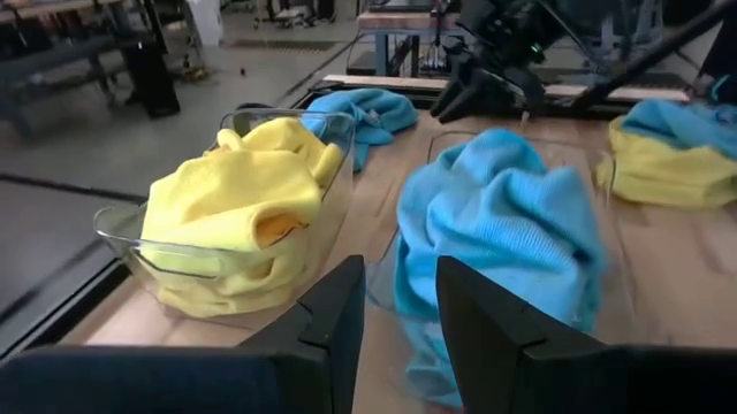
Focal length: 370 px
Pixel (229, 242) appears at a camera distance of 251 mm.
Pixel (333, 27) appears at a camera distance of 5070 mm.
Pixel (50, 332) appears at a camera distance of 328 mm.
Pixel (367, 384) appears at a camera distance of 287 mm.
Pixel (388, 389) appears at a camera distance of 282 mm.
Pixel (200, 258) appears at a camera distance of 274 mm.
